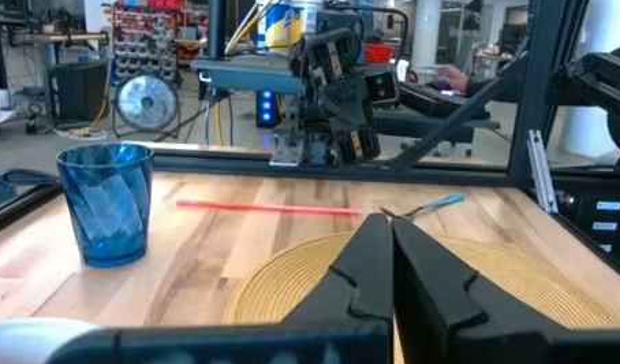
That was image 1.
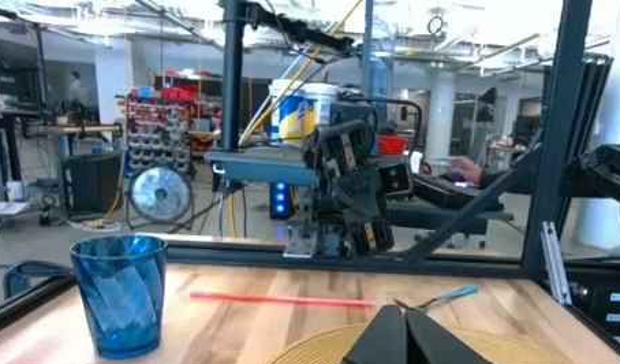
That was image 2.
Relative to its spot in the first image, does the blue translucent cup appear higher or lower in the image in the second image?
Lower

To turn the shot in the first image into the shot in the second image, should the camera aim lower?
No

